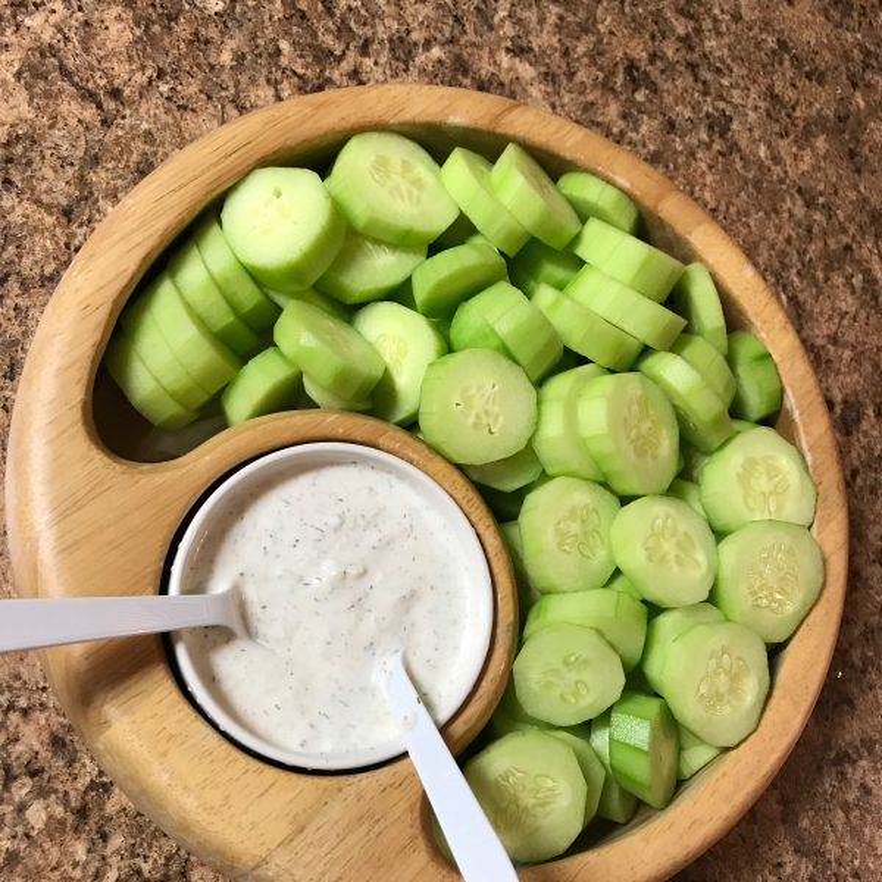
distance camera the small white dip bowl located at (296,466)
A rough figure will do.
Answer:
About 50cm
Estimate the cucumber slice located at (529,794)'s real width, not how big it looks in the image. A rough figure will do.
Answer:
About 5cm
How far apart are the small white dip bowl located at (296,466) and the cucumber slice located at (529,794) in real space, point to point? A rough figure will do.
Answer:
About 14cm
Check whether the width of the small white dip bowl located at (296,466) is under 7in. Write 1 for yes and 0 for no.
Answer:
1
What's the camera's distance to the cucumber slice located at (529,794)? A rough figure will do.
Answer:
About 50cm
